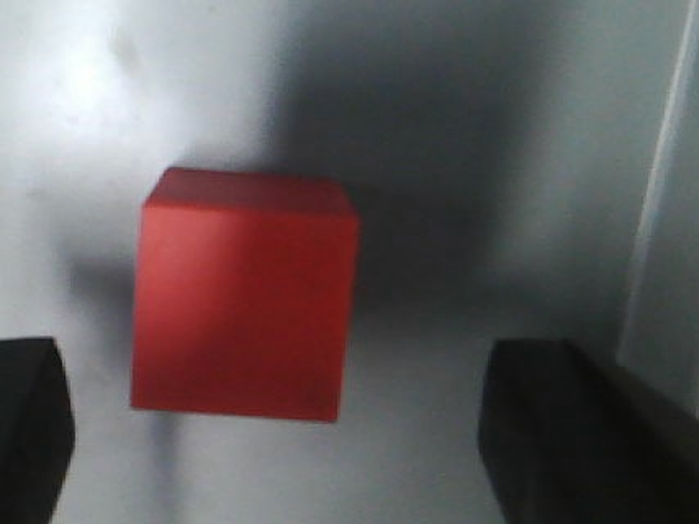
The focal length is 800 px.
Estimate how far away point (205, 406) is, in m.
0.130
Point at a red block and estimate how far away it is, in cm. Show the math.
Position in the image: (246, 254)
Edge pixels: (136, 286), (351, 302)
Apparent span = √((351 − 136)² + (302 − 286)²) = 216 px
Actual span ≈ 3.4 cm
Depth = focal length × actual span ÷ apparent span = 800 × 3.4 ÷ 216 = 12.6 cm
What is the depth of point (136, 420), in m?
0.167
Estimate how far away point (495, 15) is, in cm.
15.3
